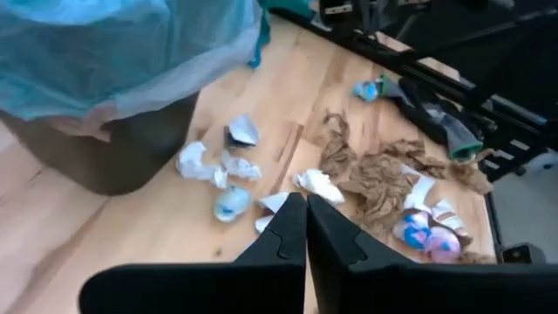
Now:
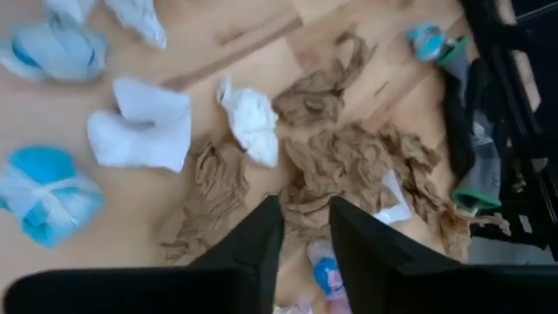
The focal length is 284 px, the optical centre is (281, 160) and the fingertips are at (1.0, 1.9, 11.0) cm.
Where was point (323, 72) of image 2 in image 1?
[331, 141]
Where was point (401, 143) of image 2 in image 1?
[396, 147]
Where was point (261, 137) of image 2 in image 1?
[329, 189]
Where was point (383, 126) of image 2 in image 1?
[379, 146]
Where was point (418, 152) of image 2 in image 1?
[408, 146]
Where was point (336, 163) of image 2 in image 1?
[372, 179]
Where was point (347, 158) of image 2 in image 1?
[375, 173]
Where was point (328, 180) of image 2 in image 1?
[375, 188]
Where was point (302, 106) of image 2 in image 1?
[335, 163]
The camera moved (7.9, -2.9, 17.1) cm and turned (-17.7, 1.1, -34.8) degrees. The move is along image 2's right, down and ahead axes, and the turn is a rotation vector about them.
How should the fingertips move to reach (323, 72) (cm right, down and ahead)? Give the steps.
Same point in image 1: (331, 141)
Lens distortion: small
Corrected for the turn = (331, 141) rotated by (17.7, -1.1, 34.8) degrees = (357, 87)
Disparity in x = 357 - 323 = 34 px
Pixels from centre = 357 - 281 = 76 px
Depth = (focal length * move right - pixels from centre * move ahead) / disparity = (284 * 7.9 - 76 * 17.1) / 34 = (2243.6 - 1299.6) / 34 = 944 / 34 = 27.8 cm
Right of the camera = (x - centre x) * depth / focal length = (323 - 281) * 27.8 / 284 = 4.1 cm
Down from the camera = (y - centre y) * depth / focal length = (72 - 160) * 27.8 / 284 = -8.6 cm
From the fingertips = (right, down, depth) - fingertips = (4.1, -8.6, 27.8) - (1.0, 1.9, 11.0) = (3.1, -10.5, 16.8) cm
If I closed now, would that point be between the fingertips? no
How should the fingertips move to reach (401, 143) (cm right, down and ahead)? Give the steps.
Same point in image 1: (396, 147)
Lens distortion: small, but the shift is too small to rely on once the turn is undone
Estimated depth ≈ 31.3 cm
Right of the camera = (x - centre x) * depth / focal length = (401 - 281) * 31.3 / 284 = 13.2 cm
Down from the camera = (y - centre y) * depth / focal length = (143 - 160) * 31.3 / 284 = -1.9 cm
From the fingertips = (right, down, depth) - fingertips = (13.2, -1.9, 31.3) - (1.0, 1.9, 11.0) = (12.2, -3.8, 20.3) cm
If I closed now, would that point be between the fingertips? no
